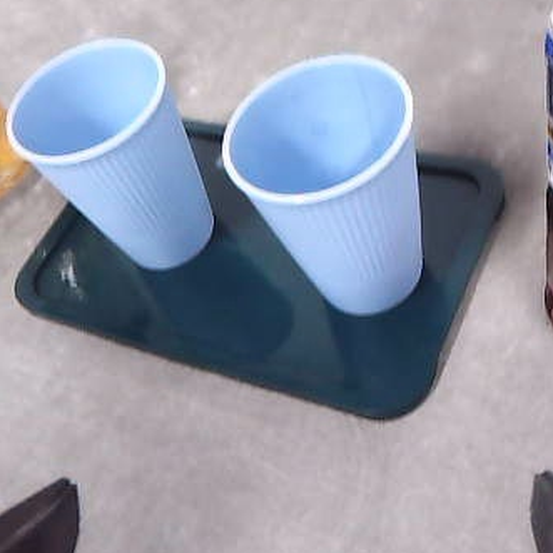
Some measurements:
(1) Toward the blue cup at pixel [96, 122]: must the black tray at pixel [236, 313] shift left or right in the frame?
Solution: left
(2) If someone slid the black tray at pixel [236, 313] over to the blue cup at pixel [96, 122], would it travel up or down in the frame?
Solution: up
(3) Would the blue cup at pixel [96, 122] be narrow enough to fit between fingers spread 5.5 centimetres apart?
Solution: No.
